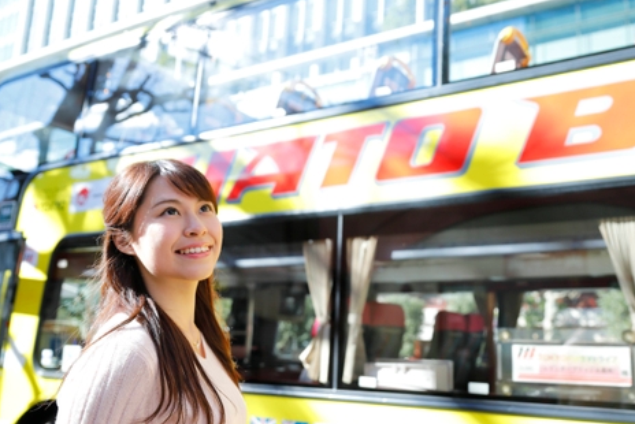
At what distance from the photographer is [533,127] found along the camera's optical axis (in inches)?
102

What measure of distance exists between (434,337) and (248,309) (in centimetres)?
126

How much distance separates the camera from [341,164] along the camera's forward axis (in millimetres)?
3145

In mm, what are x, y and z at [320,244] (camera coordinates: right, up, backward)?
(21, -164, -3207)

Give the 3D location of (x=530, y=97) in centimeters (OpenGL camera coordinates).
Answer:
(92, 49, -264)

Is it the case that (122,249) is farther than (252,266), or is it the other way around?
(252,266)

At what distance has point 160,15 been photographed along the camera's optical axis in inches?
175

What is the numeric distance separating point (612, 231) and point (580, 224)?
13 cm

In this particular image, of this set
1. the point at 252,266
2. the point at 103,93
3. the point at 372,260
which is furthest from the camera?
the point at 103,93

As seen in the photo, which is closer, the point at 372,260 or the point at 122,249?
the point at 122,249

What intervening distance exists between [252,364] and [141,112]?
191 centimetres

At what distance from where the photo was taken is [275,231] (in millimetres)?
3413

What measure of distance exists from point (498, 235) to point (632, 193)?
1.99 feet

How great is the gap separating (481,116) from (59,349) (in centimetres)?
303

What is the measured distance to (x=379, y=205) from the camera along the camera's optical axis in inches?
117

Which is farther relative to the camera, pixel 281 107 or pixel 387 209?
pixel 281 107

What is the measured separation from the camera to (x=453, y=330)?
336 cm

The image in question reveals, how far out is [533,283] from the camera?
370cm

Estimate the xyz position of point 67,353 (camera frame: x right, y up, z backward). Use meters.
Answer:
(-1.50, -0.86, -3.98)

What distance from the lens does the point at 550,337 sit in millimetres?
2688

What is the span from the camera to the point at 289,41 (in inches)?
155

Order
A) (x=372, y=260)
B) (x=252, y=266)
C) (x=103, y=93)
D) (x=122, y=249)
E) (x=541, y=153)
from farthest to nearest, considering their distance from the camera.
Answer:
1. (x=103, y=93)
2. (x=252, y=266)
3. (x=372, y=260)
4. (x=541, y=153)
5. (x=122, y=249)

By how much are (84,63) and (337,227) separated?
272 cm
